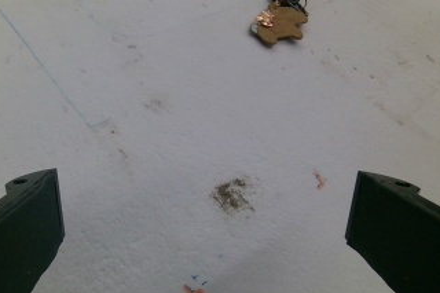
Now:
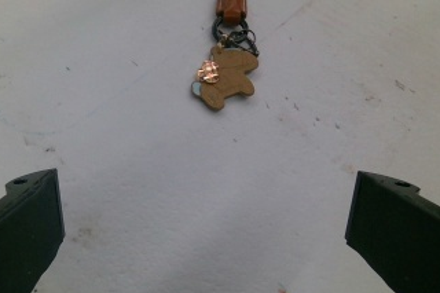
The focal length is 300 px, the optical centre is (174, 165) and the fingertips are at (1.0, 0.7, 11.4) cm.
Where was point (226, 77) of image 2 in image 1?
[279, 25]
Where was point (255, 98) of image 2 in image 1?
[302, 44]
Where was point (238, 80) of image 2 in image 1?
[290, 28]
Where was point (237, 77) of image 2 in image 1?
[289, 26]
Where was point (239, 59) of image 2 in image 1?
[291, 15]
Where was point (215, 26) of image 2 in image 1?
out of view
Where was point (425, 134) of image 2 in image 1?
out of view
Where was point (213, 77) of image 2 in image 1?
[269, 22]
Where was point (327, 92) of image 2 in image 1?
[365, 52]
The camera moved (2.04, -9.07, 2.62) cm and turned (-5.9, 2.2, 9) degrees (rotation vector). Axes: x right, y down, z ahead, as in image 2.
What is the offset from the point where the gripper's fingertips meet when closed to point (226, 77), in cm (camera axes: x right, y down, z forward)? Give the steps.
In image 1: (279, 25)
Lens distortion: small
Corrected for the turn = (279, 25) rotated by (5.9, -2.2, -9) degrees = (245, -28)
Parallax in y = -28 - 77 = -105 px
Pixels from centre = -28 - 165 = -193 px
Depth = (focal length × move down - pixels from centre × move ahead) / parallax = (300 × (-9.07) - (-193) × 2.62) / (-105) = (-2721 - (-505.66)) / (-105) = -2215.34 / (-105) = 21.1 cm
Right of the camera = (x - centre x) × depth / focal length = (226 - 174) × 21.1 / 300 = 3.7 cm
Down from the camera = (y - centre y) × depth / focal length = (77 - 165) × 21.1 / 300 = -6.2 cm
Offset = (right, down, depth) - fingertips = (3.7, -6.2, 21.1) - (1.0, 0.7, 11.4) = (2.7, -6.9, 9.7) cm
Is that point where the fingertips would close? no
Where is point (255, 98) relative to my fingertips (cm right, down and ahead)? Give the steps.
In image 1: (302, 44)
Lens distortion: small
Corrected for the turn = (302, 44) rotated by (5.9, -2.2, -9) degrees = (271, -10)
Parallax in y = -10 - 98 = -108 px
Pixels from centre = -10 - 165 = -175 px
Depth = (focal length × move down - pixels from centre × move ahead) / parallax = (300 × (-9.07) - (-175) × 2.62) / (-108) = (-2721 - (-458.5)) / (-108) = -2262.5 / (-108) = 20.9 cm
Right of the camera = (x - centre x) × depth / focal length = (255 - 174) × 20.9 / 300 = 5.6 cm
Down from the camera = (y - centre y) × depth / focal length = (98 - 165) × 20.9 / 300 = -4.7 cm
Offset = (right, down, depth) - fingertips = (5.6, -4.7, 20.9) - (1.0, 0.7, 11.4) = (4.6, -5.4, 9.5) cm
Is that point where the fingertips would close? no
